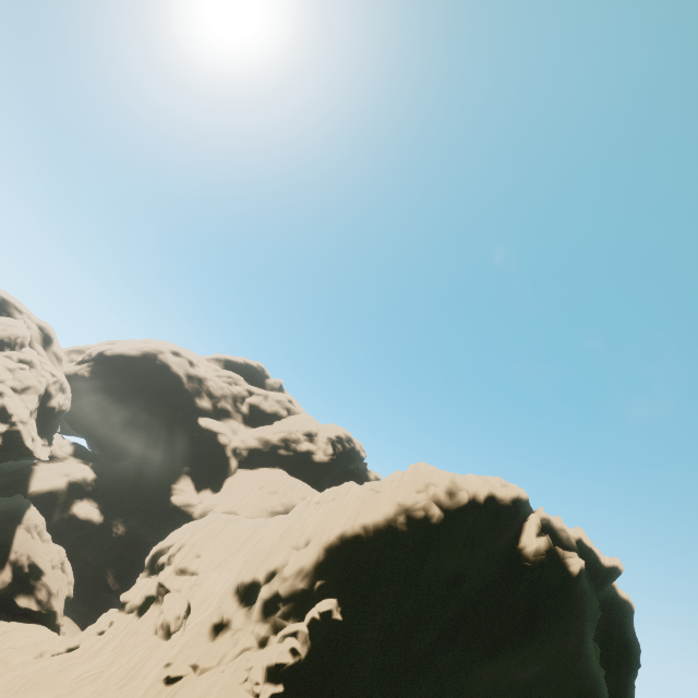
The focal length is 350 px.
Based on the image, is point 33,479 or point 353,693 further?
point 33,479

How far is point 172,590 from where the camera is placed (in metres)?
31.8

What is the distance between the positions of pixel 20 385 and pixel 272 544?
58.2 meters

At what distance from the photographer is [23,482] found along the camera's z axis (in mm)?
67875

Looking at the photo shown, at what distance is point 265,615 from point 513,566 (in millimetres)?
15421

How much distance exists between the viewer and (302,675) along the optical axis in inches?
710

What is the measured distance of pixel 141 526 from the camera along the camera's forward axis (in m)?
77.2

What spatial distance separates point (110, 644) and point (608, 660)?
139 feet

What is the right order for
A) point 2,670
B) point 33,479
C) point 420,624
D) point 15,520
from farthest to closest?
point 33,479 → point 15,520 → point 2,670 → point 420,624

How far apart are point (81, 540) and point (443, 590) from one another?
80547 millimetres

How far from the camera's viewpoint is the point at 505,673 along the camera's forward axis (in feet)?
63.6

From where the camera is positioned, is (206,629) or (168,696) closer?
(168,696)

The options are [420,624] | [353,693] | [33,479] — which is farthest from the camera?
[33,479]

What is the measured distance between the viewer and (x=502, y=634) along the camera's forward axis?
742 inches

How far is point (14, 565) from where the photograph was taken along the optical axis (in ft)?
150

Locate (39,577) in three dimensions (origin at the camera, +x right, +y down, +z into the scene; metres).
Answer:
(-42.58, 31.47, 48.06)

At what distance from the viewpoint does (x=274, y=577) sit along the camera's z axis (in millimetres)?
22766

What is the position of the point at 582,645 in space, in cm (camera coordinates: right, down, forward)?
(1397, 1768, 2084)

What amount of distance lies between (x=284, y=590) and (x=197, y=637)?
694cm

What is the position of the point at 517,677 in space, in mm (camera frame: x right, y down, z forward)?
(9528, 18593, 19734)

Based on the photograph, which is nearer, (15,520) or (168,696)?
(168,696)

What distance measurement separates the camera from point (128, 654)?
84.6 feet

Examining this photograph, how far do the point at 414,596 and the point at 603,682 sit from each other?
13.7 meters
